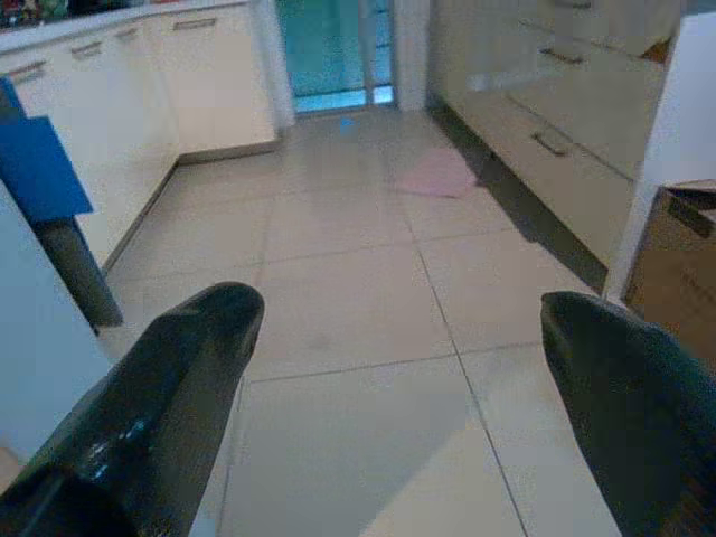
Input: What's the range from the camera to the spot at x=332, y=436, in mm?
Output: Approx. 933 mm.
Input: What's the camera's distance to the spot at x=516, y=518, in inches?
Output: Approx. 30 in.
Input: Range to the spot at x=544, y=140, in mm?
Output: Approx. 1365 mm.
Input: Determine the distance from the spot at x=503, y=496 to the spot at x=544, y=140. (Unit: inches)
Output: Approx. 40 in.
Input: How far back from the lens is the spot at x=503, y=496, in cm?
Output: Approx. 81 cm.
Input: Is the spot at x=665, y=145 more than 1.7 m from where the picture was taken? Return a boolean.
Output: False
